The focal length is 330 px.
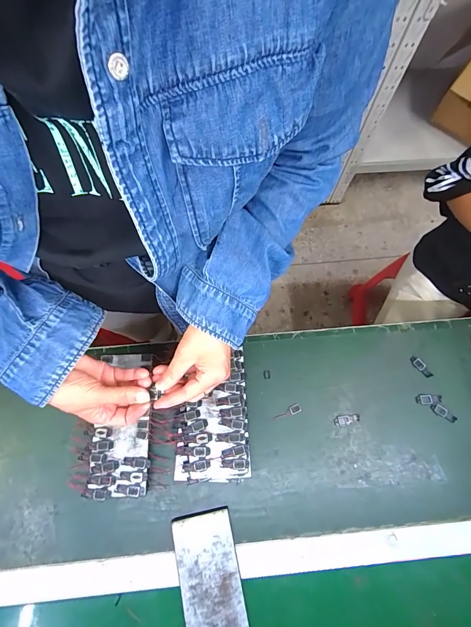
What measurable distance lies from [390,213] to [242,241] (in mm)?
1311

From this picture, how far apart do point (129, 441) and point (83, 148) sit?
397mm

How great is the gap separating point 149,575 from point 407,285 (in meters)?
0.755

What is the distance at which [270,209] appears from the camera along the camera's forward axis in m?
0.373

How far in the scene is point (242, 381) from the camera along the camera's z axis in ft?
1.618

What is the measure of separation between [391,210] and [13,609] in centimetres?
166.2

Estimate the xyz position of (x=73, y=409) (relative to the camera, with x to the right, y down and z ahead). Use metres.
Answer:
(-0.186, 0.110, 0.374)

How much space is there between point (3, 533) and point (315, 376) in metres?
0.503

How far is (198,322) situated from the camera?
373mm

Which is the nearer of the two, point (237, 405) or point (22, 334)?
point (22, 334)

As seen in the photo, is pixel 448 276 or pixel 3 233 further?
pixel 448 276

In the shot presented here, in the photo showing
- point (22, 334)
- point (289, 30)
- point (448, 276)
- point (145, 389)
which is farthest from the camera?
point (448, 276)

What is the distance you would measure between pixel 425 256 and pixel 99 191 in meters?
0.772

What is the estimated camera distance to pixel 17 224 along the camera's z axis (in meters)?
0.252

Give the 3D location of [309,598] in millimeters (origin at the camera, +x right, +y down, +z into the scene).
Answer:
(100, 387, 441)

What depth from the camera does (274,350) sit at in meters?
0.549

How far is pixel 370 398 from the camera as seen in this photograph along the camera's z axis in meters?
0.524

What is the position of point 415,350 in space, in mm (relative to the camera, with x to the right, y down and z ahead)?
(302, 62, 546)

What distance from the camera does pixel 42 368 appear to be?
34.1cm

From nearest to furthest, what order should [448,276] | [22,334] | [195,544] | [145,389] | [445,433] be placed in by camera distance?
[22,334], [145,389], [195,544], [445,433], [448,276]

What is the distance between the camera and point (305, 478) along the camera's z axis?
48.5 cm

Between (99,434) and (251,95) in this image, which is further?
(99,434)

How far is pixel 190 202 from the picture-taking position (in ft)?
0.803
